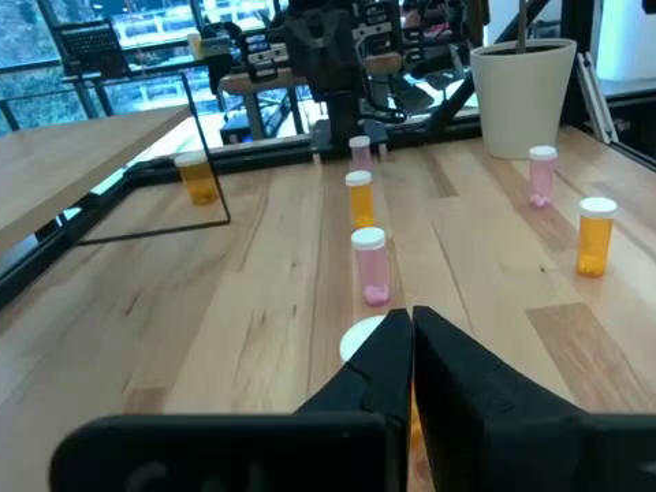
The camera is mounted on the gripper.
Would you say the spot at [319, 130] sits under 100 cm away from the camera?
Yep

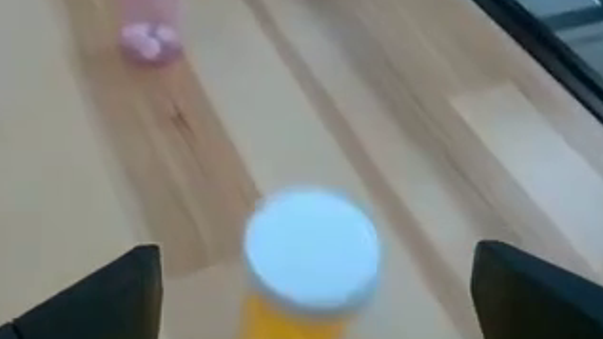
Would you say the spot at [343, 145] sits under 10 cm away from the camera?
Nope

